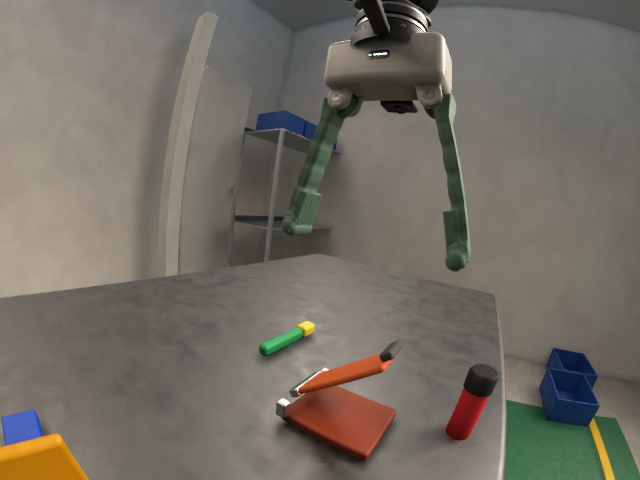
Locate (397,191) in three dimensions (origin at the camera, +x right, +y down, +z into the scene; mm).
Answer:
(719, -450, 2541)

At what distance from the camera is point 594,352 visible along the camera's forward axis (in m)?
1.526

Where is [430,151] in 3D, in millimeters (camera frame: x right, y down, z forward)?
(998, -799, 2345)

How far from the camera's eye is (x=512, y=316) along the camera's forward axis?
200.0 cm

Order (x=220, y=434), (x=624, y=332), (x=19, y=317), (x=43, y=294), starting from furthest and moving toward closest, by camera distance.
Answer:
1. (x=624, y=332)
2. (x=43, y=294)
3. (x=19, y=317)
4. (x=220, y=434)

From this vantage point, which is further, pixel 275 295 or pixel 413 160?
pixel 413 160

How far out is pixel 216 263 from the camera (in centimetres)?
263.0

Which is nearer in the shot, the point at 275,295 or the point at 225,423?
the point at 225,423

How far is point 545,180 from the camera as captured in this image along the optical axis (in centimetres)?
180.3

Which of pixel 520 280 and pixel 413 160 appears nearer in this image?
pixel 520 280

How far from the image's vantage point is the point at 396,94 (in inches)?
7.99

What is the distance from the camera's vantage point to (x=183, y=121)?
183.4 cm

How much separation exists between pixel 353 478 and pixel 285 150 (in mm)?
3308

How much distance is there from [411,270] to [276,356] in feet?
7.370

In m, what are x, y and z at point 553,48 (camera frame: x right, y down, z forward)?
(2.162, -1.773, 1.551)

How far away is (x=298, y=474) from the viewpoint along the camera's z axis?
21.9cm

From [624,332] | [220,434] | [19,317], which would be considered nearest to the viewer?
[220,434]

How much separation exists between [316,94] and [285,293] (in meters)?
2.833

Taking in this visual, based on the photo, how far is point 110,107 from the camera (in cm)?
163.8

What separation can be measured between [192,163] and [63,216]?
1.182 meters

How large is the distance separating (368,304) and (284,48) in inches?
139.72

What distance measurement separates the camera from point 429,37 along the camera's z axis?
0.514 ft

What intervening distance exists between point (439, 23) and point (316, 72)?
1.523 metres
